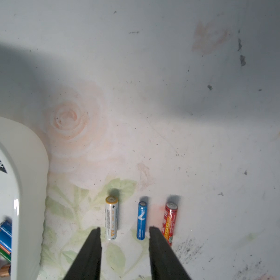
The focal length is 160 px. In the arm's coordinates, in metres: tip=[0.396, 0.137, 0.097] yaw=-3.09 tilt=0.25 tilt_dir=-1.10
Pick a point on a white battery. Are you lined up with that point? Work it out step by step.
White battery: at (111, 217)
Where the gripper would land: (129, 173)
Offset right in the picture ~ -0.018 m
Offset up in the picture ~ -0.046 m
Picture right, in the arm's axes = (cos(yaw), sin(yaw)) = (cos(-3.09), sin(-3.09)) = (-0.999, -0.052)
Picture up, in the arm's axes = (-sin(yaw), cos(yaw)) = (0.052, -0.999)
Move = offset right * picture right + offset up * picture up = -0.018 * (-0.999, -0.052) + (-0.046) * (0.052, -0.999) = (0.016, 0.047) m
Goal = tip + move = (0.396, 0.137) + (0.016, 0.047) = (0.412, 0.184) m
Length of the move = sqrt(0.016**2 + 0.047**2) = 0.050 m
Lined up (within 0.02 m)? 0.050 >= 0.02, so no
